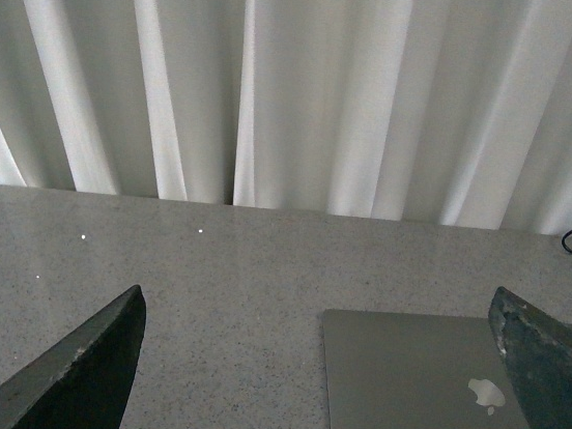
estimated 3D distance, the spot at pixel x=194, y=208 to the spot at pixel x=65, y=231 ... 19.3 cm.
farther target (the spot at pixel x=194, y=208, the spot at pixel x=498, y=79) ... The spot at pixel x=194, y=208.
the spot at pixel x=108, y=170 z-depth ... 66.5 cm.
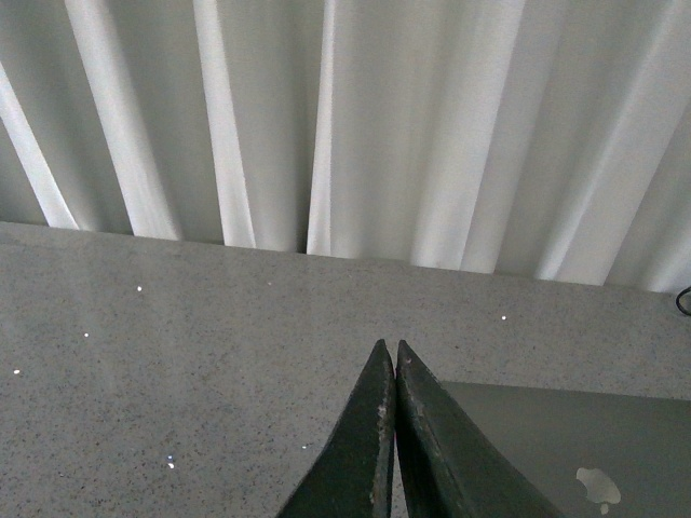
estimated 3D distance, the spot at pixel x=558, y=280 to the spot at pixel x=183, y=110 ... 56.9 cm.
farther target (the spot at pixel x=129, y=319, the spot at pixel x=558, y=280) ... The spot at pixel x=558, y=280.
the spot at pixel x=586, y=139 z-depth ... 51.8 cm.
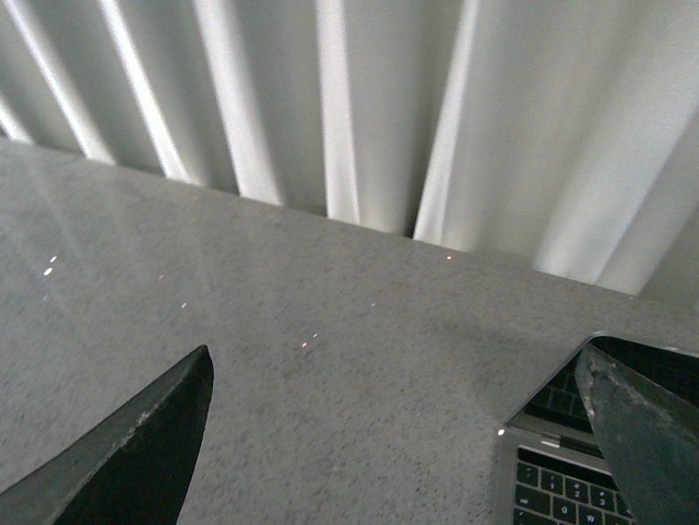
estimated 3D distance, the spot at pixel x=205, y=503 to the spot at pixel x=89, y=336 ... 23.8 cm.
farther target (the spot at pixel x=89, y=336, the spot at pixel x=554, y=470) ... The spot at pixel x=89, y=336.
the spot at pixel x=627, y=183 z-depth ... 41.7 cm.
